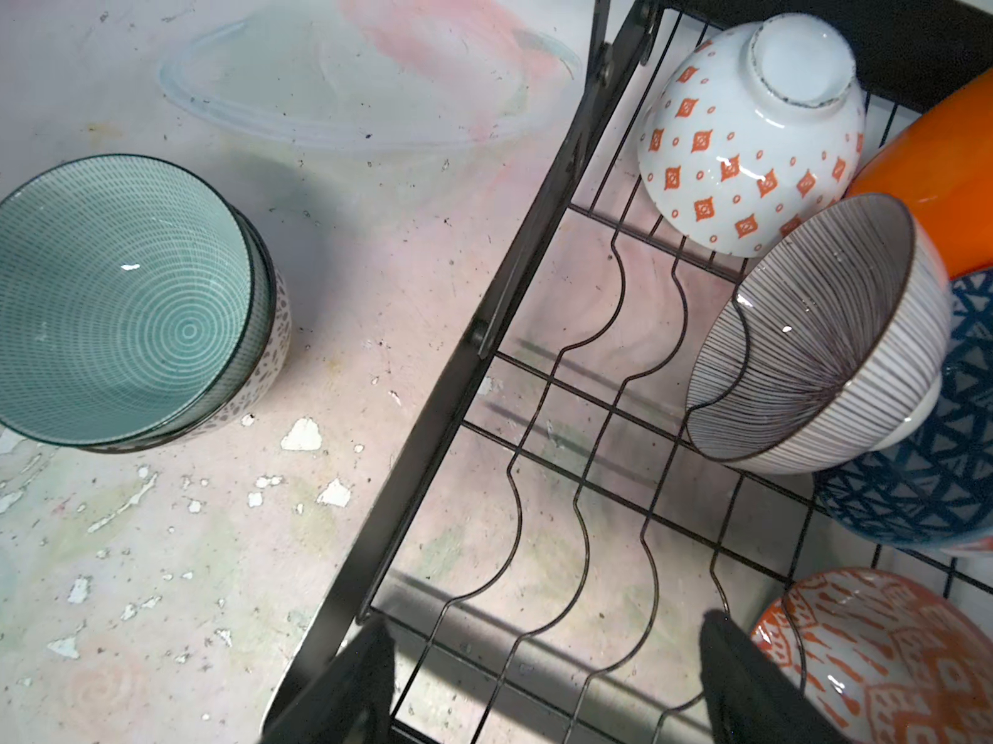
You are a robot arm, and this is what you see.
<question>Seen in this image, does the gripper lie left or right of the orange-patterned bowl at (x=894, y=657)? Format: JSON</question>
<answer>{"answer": "left"}</answer>
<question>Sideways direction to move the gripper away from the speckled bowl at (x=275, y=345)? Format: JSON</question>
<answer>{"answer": "right"}</answer>
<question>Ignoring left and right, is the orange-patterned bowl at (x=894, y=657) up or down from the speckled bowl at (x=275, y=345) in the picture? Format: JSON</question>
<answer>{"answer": "down"}</answer>
